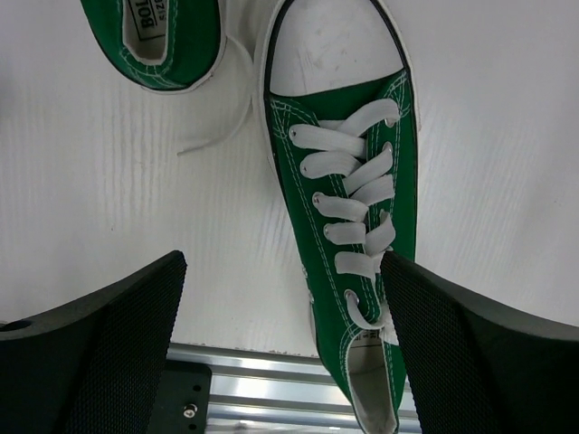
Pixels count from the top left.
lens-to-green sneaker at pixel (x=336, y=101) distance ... 17.4 centimeters
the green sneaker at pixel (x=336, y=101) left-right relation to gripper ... right
